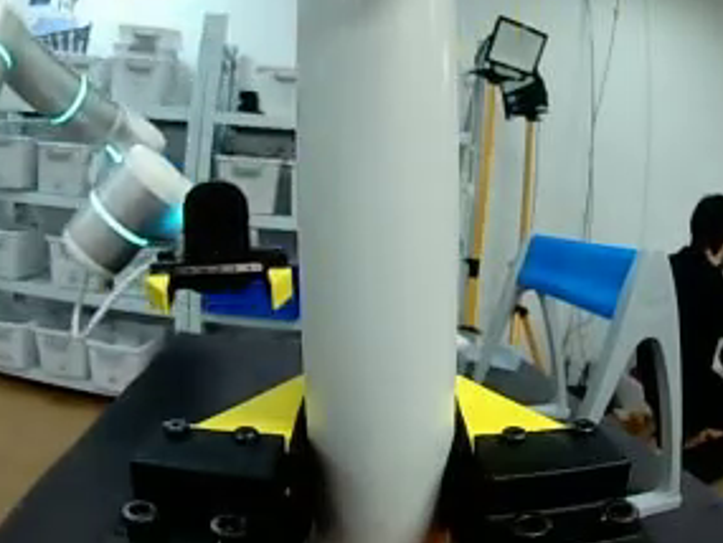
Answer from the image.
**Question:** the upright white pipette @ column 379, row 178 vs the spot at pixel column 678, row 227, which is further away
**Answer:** The spot at pixel column 678, row 227

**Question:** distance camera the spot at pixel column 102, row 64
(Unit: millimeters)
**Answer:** Approximately 2114 millimeters

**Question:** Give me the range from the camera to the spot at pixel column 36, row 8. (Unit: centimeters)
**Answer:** Approximately 246.2 centimeters

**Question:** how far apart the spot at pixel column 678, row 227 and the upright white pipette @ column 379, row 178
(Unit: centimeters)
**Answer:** Approximately 346.8 centimeters

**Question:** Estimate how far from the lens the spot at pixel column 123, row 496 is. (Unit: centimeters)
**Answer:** Approximately 44.9 centimeters

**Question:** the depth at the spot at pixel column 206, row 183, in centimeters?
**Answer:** Approximately 50.7 centimeters

